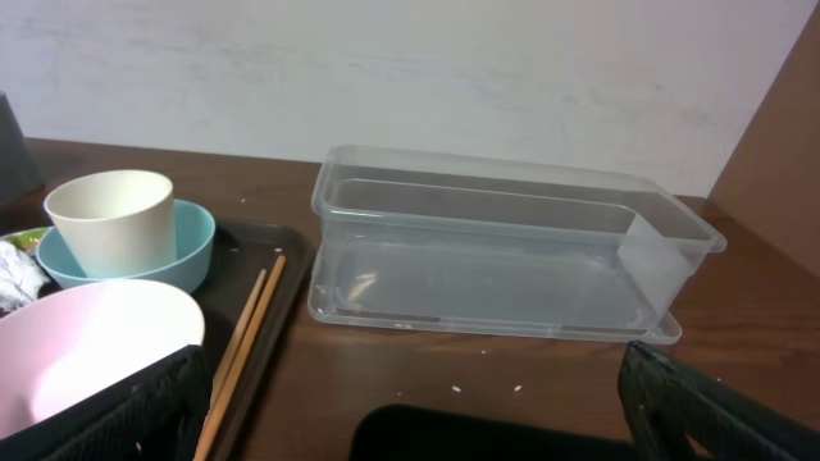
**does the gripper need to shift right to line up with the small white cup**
no

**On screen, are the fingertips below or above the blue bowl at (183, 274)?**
below

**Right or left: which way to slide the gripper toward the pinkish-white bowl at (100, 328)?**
left

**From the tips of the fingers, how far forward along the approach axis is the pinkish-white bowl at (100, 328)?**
about 151 millimeters

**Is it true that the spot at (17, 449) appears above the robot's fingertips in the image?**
no

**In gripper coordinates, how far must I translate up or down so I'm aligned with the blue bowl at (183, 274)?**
97 millimeters down

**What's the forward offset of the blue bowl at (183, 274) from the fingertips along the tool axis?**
about 207 millimeters

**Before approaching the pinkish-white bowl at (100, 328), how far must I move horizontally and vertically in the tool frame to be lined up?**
207 millimeters left; 105 millimeters down

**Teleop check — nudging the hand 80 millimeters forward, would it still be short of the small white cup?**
yes

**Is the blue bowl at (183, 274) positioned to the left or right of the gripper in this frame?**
left

